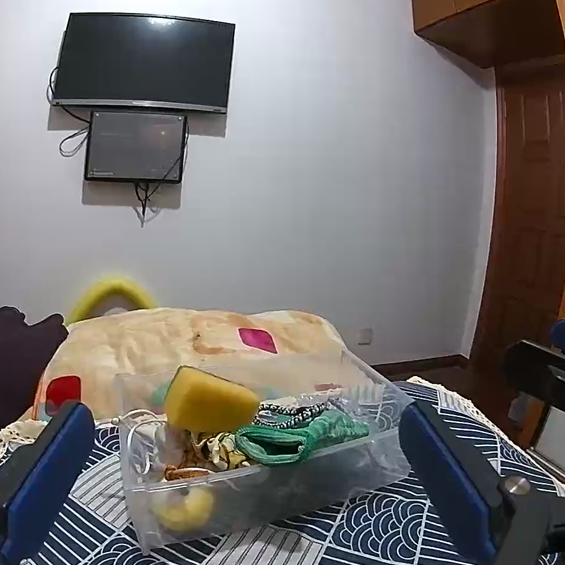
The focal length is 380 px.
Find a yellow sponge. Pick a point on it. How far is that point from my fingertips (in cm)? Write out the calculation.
Where the fingertips would meet: pixel (247, 397), depth ≈ 13.1 cm
Yellow sponge: pixel (201, 401), depth ≈ 25.5 cm
Forward = object depth − fingertip depth = 25.5 − 13.1 = 12.4 cm
Right of the fingertips ≈ -3.2 cm
Down from the fingertips ≈ 3.7 cm
Distance = √(forward² + right² + down²) = √(12.4² + (-3.2)² + 3.7²) = 13.3 cm
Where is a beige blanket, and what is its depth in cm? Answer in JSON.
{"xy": [155, 340], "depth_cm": 80.8}
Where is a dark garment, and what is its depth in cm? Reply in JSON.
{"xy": [0, 360], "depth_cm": 64.5}
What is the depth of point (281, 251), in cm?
175.5
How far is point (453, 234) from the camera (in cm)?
206.7
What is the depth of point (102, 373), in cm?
68.0
